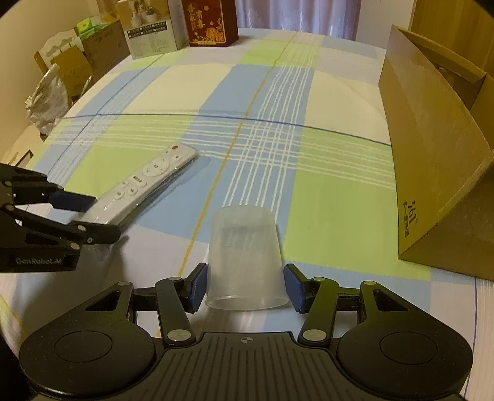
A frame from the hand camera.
With the gripper opened to 70 millimetres, will the cup fit between the fingers?

yes

How far does the cardboard box at x=432, y=160 sit from the cup at x=245, y=259?

They're about 158 millimetres apart.

